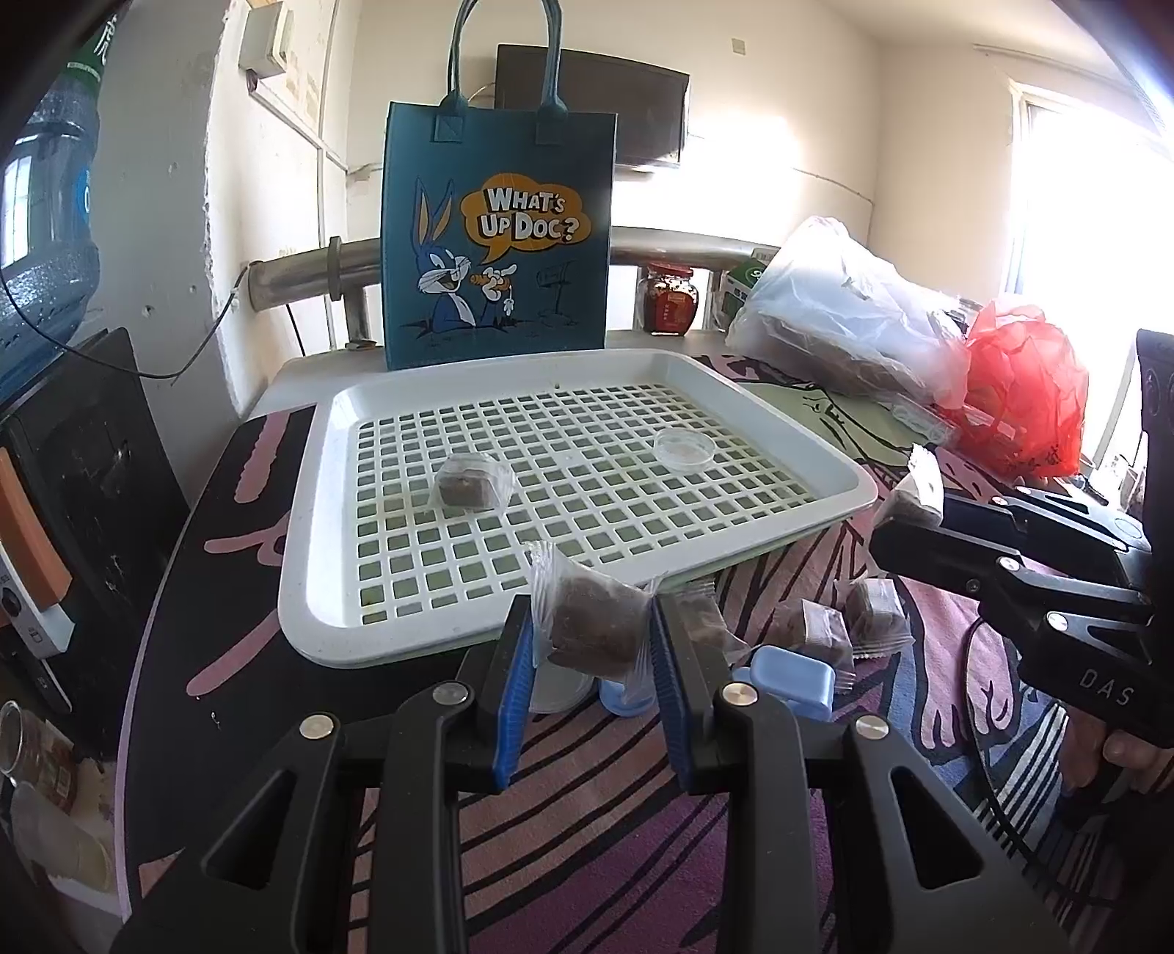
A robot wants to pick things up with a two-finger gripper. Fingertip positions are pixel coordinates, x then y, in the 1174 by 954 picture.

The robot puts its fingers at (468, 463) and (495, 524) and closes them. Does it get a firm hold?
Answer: Yes

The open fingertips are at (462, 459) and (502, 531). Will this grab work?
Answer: Yes

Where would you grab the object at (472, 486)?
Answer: [[423, 529], [498, 456]]

